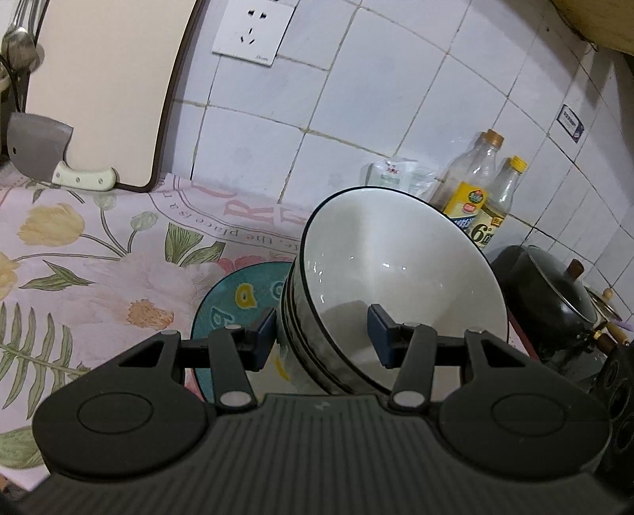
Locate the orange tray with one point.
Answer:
I don't see an orange tray.
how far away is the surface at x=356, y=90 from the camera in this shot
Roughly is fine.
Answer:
Looks like 383 millimetres.
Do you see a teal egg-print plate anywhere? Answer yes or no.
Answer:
yes
